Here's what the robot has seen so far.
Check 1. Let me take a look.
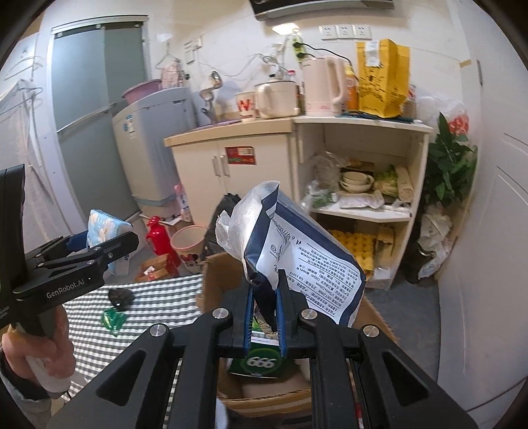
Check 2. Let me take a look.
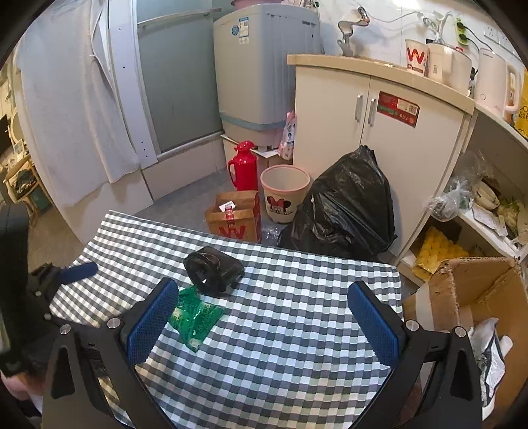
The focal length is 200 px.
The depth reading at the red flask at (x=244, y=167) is 976 millimetres.
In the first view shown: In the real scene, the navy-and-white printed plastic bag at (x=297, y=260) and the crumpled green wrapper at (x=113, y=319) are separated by 476 millimetres, point to point.
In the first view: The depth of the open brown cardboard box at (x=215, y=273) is 386 millimetres.
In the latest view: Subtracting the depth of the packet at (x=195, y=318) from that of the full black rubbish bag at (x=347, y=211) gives 466 millimetres.
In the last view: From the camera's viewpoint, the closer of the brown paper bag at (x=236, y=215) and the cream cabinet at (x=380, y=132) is the cream cabinet.
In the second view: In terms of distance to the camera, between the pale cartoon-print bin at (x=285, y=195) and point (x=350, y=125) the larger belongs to the pale cartoon-print bin at (x=285, y=195).
